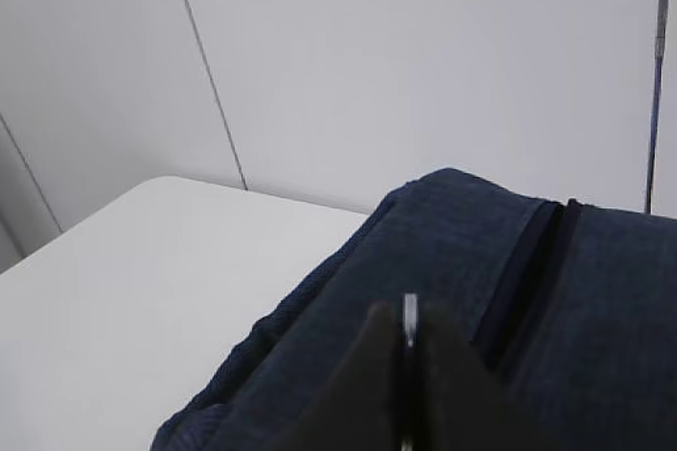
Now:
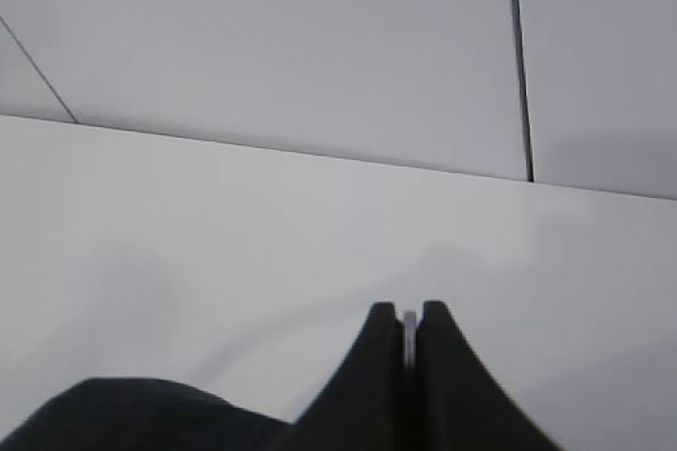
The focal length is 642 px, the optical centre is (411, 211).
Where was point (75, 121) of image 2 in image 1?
[245, 187]
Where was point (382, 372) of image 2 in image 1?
on the gripper
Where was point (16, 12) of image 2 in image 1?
[231, 95]
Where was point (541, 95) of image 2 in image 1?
[657, 188]
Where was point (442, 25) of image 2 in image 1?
[583, 126]
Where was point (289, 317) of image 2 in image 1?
hidden
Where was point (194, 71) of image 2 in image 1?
[364, 151]
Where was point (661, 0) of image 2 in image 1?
out of view
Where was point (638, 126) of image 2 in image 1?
out of view
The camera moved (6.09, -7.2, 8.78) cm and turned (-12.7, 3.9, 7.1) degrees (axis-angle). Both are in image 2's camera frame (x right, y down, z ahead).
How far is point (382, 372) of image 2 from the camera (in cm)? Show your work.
Same point in image 1: it moves with the camera, so can't triangulate
Depth by eye ~ 9.2 cm
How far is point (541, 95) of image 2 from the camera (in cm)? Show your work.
Same point in image 1: (657, 188)
Lens distortion: small
Corrected for the turn = (657, 188) rotated by (12.7, -3.9, -7.1) degrees = (603, 16)
Parallax in y = 16 - 95 = -79 px
Pixels from centre = 16 - 211 = -195 px
Depth = (focal length * move down - pixels from centre * move ahead) / parallax = (642 * (-7.2) - (-195) * 8.78) / (-79) = (-4622.4 - (-1712.1)) / (-79) = -2910.3 / (-79) = 36.8 cm
